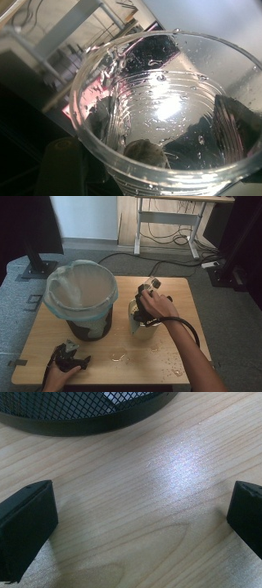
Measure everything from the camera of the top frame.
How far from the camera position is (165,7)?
1520 millimetres

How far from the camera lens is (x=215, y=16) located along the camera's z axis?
141.5cm

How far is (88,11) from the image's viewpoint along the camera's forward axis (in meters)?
1.646

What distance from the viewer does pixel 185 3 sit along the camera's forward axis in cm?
144.8

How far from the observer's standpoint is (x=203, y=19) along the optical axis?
1.457 meters
